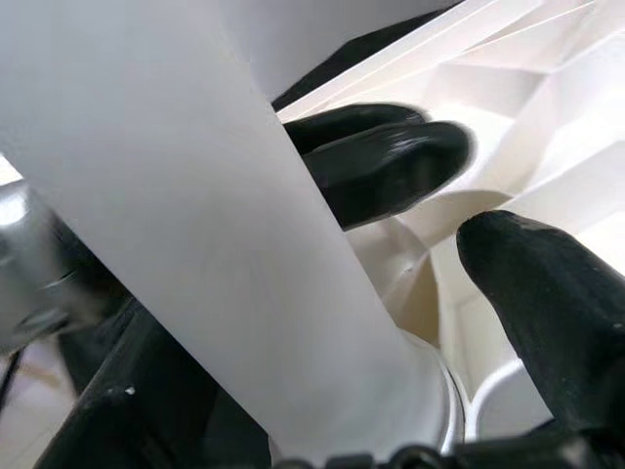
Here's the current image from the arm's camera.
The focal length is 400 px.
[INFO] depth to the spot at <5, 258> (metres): 0.130
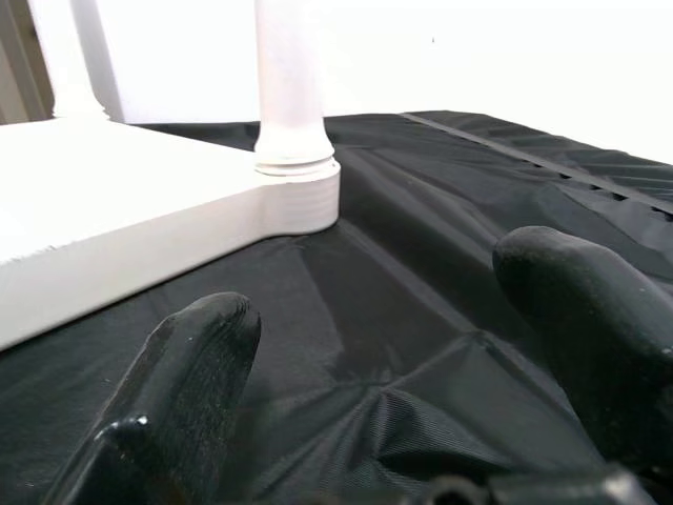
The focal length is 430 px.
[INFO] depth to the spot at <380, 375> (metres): 0.142
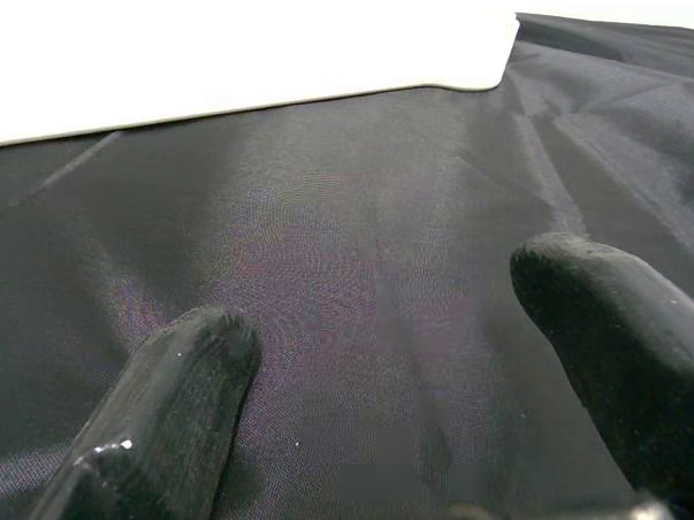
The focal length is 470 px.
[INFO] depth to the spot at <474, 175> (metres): 0.189
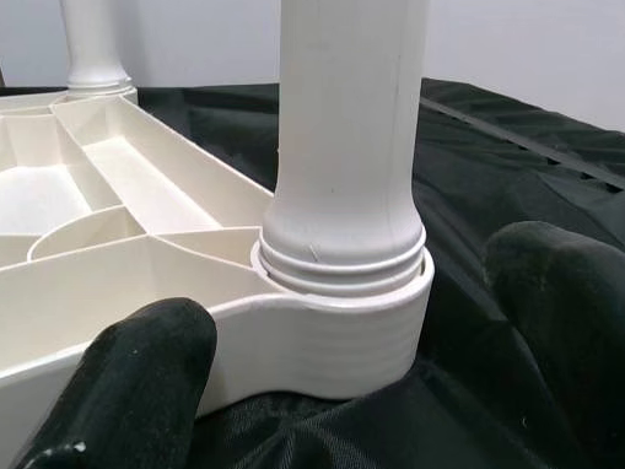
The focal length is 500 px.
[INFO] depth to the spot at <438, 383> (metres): 0.139
